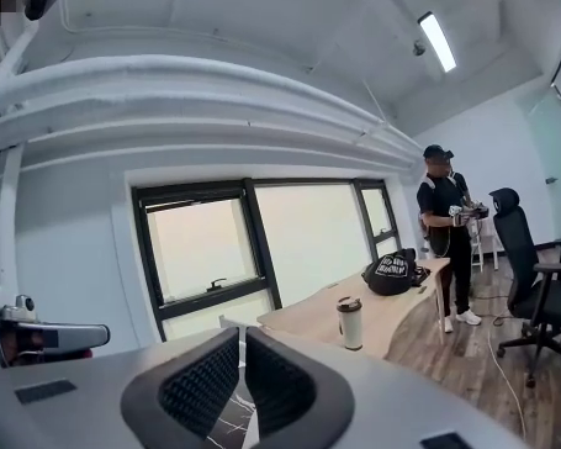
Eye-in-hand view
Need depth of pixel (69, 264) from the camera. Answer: 56.4 centimetres.
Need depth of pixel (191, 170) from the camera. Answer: 114.9 centimetres.
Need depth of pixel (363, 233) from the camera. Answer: 251.6 centimetres.
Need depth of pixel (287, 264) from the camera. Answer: 168.7 centimetres.
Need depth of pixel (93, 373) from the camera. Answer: 3.2 centimetres.
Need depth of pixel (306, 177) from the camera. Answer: 204.2 centimetres.
